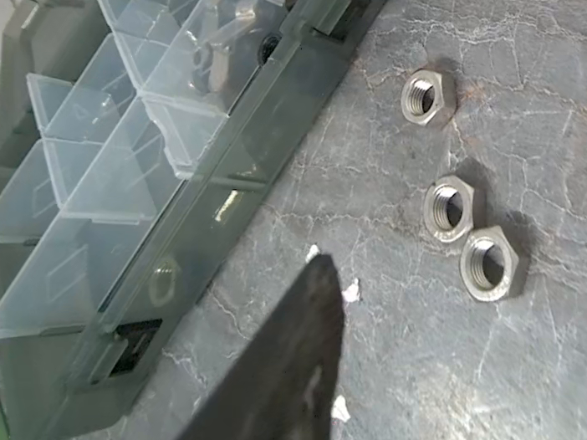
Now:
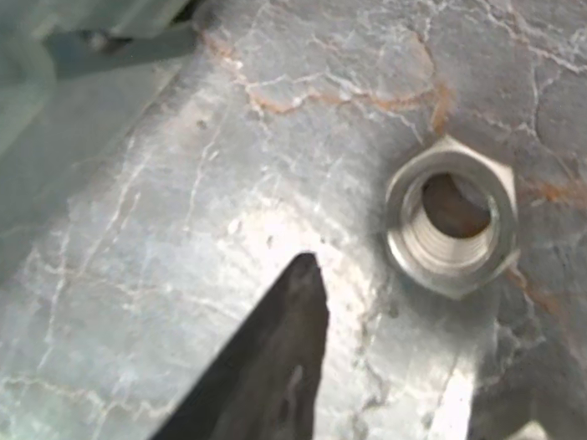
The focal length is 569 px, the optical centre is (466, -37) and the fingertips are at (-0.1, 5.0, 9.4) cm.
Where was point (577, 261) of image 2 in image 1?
[478, 120]
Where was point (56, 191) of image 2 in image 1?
[303, 120]
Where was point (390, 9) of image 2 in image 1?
[413, 37]
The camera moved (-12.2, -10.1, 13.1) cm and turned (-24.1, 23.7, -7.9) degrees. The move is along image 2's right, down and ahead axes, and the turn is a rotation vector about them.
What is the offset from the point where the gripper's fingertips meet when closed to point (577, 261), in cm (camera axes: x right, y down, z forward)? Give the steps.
Same point in image 1: (478, 120)
Lens distortion: small
Corrected for the turn = (478, 120) rotated by (24.1, -23.7, 7.9) degrees = (224, -141)
Shift in y = -141 - 261 = -402 px
Pixels from centre = -141 - (-37) = -104 px
Depth = (focal length × move down - pixels from centre × move ahead) / shift = (569 × (-10.1) - (-104) × 13.1) / (-402) = (-5746.9 - (-1362.4)) / (-402) = -4384.5 / (-402) = 10.9 cm
Right of the camera ≈ 2.1 cm
Down from the camera ≈ 5.4 cm
Offset = (right, down, depth) - fingertips = (2.1, 5.4, 10.9) - (-0.1, 5.0, 9.4) = (2.2, 0.4, 1.5) cm
Between the fingers? maybe
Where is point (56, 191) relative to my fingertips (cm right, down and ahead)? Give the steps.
Same point in image 1: (303, 120)
Lens distortion: small
Corrected for the turn = (303, 120) rotated by (24.1, -23.7, 7.9) degrees = (-10, -167)
Shift in y = -167 - 191 = -358 px
Pixels from centre = -167 - (-37) = -130 px
Depth = (focal length × move down - pixels from centre × move ahead) / shift = (569 × (-10.1) - (-130) × 13.1) / (-358) = (-5746.9 - (-1703)) / (-358) = -4043.9 / (-358) = 11.3 cm
Right of the camera ≈ -8.2 cm
Down from the camera ≈ 4.3 cm
Offset = (right, down, depth) - fingertips = (-8.2, 4.3, 11.3) - (-0.1, 5.0, 9.4) = (-8.1, -0.7, 1.9) cm
Between the fingers? no
